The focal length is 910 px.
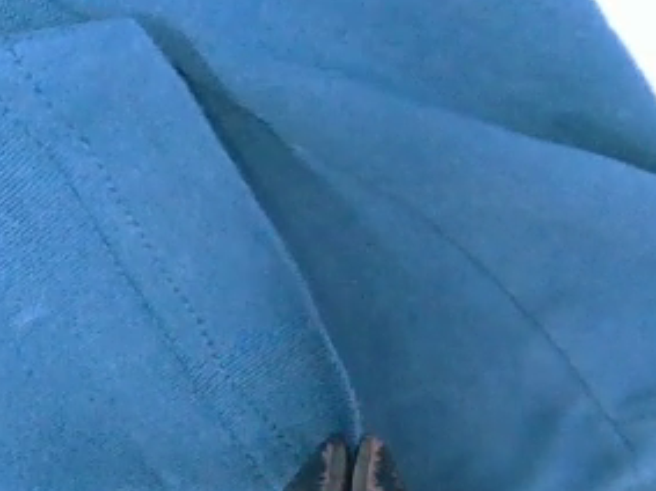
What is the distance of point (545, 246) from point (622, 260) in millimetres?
16

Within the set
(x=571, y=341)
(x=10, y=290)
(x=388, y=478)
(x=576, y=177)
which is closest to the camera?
(x=388, y=478)

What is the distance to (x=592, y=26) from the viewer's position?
16.1cm

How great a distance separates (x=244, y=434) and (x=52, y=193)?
0.05 metres

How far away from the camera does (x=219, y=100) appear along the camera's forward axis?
0.15 metres

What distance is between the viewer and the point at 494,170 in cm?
16.3

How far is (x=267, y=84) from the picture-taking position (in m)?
0.15

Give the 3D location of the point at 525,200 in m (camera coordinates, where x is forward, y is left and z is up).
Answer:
(0.167, -0.036, 0.008)

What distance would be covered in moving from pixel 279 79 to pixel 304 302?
0.118ft

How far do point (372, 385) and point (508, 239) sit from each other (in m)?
0.04

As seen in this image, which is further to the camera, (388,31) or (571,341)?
(571,341)

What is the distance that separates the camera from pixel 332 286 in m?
0.17

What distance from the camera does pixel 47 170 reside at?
0.465 ft

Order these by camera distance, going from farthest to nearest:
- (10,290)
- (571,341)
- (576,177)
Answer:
(571,341) → (576,177) → (10,290)

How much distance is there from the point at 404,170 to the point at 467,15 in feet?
0.09

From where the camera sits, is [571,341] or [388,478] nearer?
[388,478]

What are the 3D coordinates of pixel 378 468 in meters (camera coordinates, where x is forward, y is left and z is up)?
(0.124, -0.007, -0.031)

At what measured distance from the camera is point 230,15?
149 mm

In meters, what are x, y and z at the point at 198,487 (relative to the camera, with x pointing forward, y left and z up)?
(0.153, 0.022, -0.041)

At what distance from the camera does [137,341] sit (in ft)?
0.49

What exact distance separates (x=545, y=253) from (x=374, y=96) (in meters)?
0.05

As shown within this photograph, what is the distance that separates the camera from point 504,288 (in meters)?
0.18
